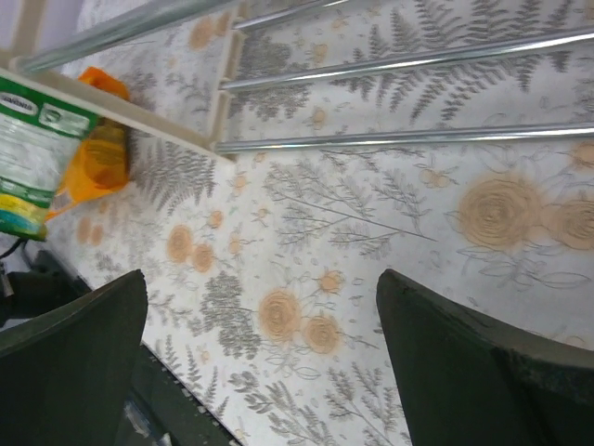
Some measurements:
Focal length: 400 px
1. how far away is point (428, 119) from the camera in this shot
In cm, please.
27.6
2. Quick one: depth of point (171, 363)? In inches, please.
15.1
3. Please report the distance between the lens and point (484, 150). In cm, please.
25.3
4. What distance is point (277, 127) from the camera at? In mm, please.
354
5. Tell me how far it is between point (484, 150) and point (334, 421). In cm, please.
20.3
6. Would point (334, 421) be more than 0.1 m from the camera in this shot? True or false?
true
